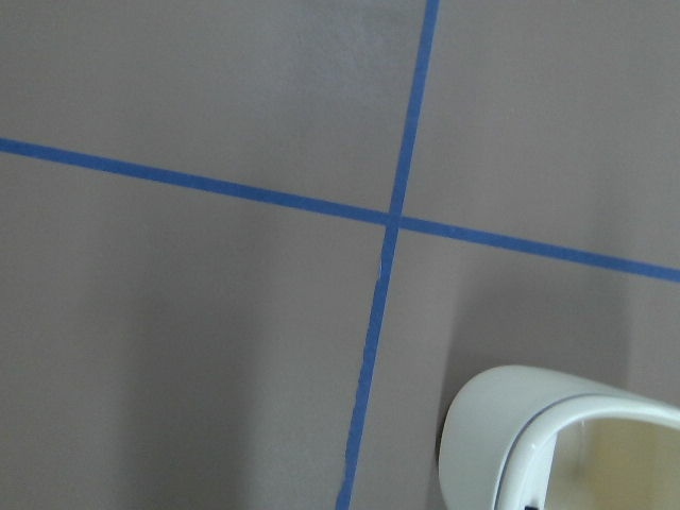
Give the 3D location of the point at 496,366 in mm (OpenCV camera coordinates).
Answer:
(119, 86, 376)

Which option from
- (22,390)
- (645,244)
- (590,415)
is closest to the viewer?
(590,415)

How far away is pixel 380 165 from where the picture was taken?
37.7 centimetres

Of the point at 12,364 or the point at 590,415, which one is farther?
the point at 12,364

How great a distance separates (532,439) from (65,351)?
12.40 inches

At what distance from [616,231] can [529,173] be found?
0.08 meters

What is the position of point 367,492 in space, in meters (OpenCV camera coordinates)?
(0.019, 0.178, 0.364)

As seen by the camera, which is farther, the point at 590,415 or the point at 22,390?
the point at 22,390

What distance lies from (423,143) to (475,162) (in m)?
0.04

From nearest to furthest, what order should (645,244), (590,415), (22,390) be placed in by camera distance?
1. (590,415)
2. (22,390)
3. (645,244)

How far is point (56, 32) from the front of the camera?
1.198 feet

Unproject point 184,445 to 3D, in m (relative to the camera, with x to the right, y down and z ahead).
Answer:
(-0.114, 0.140, 0.356)

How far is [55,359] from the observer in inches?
13.92

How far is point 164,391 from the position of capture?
35.8 cm

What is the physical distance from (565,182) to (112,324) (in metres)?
0.36

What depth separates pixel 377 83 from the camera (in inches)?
14.97

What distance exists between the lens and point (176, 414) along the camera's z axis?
0.36 metres

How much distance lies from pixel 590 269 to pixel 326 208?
21.2 cm

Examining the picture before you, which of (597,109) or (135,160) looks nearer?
(135,160)

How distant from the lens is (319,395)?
36.6 cm

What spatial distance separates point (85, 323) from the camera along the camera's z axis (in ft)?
1.17

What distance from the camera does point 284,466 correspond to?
0.36 meters

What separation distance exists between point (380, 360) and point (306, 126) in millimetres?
186
